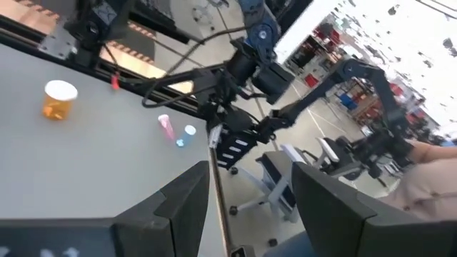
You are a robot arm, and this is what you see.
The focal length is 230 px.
Q1. how far the white cap at pixel <61, 90> from gripper fingers
I need it in m. Reply in plain English.
A1. That's about 0.446 metres.

